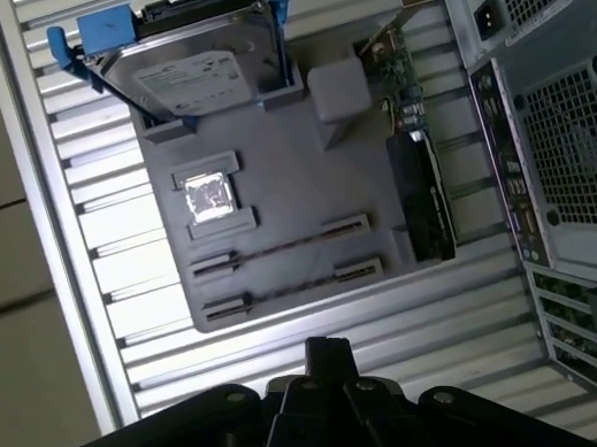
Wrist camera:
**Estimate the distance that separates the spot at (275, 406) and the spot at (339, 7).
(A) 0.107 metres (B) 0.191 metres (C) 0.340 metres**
(C) 0.340 metres

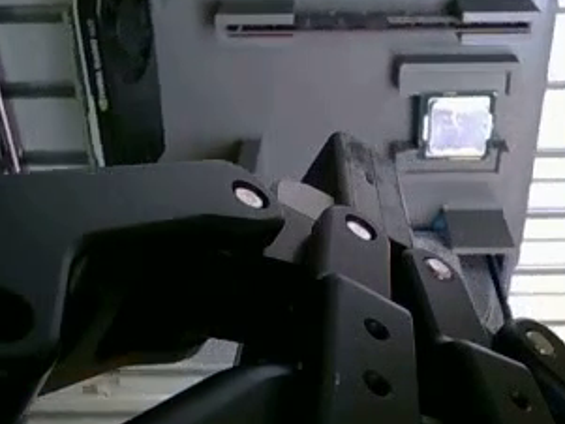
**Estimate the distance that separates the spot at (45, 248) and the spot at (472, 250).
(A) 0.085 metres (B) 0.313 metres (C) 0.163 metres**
(B) 0.313 metres

